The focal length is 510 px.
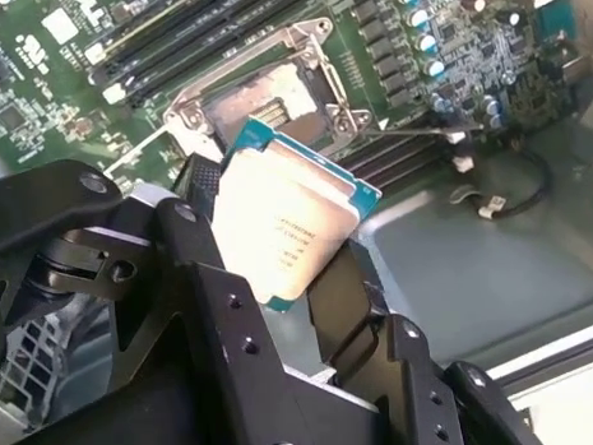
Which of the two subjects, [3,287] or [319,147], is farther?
[319,147]

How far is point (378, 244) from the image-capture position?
0.313 meters

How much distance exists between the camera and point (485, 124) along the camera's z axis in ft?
1.015

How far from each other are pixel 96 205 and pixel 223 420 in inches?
2.01

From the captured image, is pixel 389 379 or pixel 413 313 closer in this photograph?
pixel 389 379

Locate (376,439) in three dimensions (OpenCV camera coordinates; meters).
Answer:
(0.014, 0.038, 0.087)

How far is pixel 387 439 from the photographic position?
8.8 centimetres

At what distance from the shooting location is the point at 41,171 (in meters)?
0.093

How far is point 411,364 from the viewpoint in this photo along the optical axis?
0.103m

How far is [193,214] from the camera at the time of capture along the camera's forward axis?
11.2 cm

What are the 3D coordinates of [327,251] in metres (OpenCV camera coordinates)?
(0.009, 0.009, 0.152)

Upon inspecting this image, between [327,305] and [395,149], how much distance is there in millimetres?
181

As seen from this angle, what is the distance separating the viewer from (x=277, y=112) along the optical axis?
28.4cm

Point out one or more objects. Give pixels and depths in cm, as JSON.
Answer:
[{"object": "cpu", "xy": [290, 218], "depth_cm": 14.5}]

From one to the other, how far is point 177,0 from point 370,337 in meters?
0.199

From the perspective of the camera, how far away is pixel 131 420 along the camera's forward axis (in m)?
0.064

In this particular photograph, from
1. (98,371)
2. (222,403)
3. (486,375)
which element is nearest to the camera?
(222,403)

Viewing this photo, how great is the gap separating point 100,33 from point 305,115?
115 mm
